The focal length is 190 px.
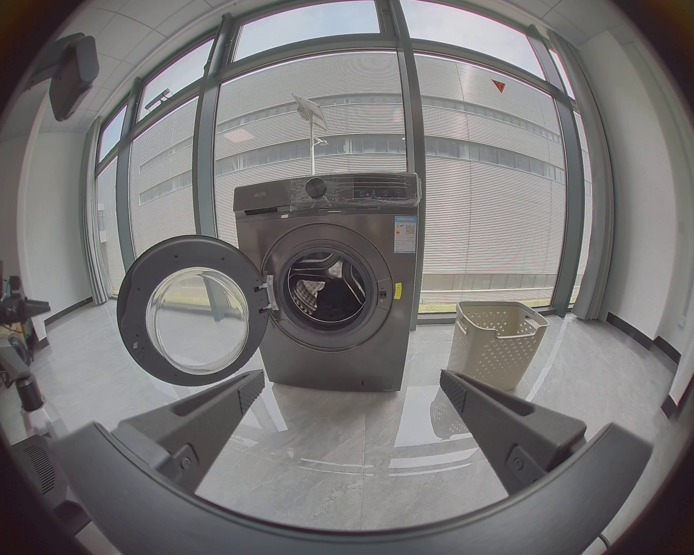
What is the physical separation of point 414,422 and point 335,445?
29.9 cm

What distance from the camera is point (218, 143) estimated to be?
1070 mm

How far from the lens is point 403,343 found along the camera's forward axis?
636 millimetres

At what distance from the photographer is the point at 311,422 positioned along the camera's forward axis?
0.591 m

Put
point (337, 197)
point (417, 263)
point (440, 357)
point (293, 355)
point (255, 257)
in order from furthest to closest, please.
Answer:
point (417, 263), point (440, 357), point (293, 355), point (255, 257), point (337, 197)

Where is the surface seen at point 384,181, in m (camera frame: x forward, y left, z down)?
(0.492, -0.103, -0.271)

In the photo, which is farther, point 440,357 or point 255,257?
point 440,357

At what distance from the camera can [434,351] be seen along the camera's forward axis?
96.0cm

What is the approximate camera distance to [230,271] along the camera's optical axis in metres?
0.490

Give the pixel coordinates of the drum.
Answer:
(325,290)

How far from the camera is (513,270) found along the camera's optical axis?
1.120 metres

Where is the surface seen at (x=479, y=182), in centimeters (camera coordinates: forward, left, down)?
(95.8, -83.0, -59.5)

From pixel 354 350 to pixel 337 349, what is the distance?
60 mm

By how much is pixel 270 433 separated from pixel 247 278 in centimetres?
56.8

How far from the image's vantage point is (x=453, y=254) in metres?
1.126

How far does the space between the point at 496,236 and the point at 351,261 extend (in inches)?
44.75

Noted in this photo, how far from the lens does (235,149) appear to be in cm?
108.0

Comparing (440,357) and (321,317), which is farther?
(440,357)
